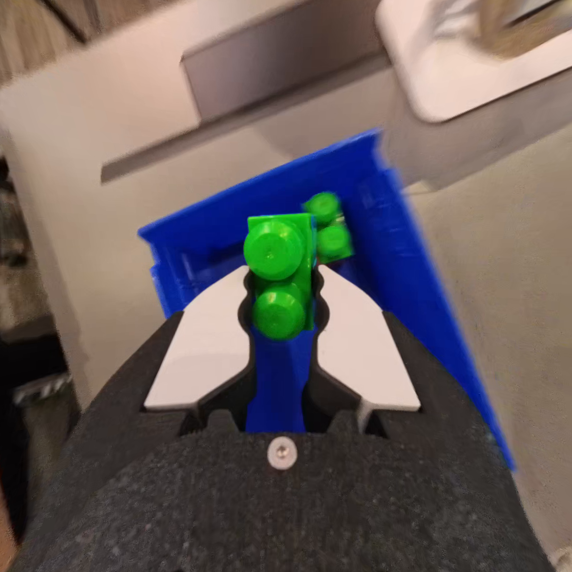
Tell me how far into the scene pixel [460, 239] sits, measured from the camera. (in centimetres)

about 27.7 centimetres

Which of pixel [415, 16] and pixel [329, 221] is at the front, depth-wise?

pixel [329, 221]

What's the depth to pixel [372, 239], in centimetres?

about 25.1 centimetres

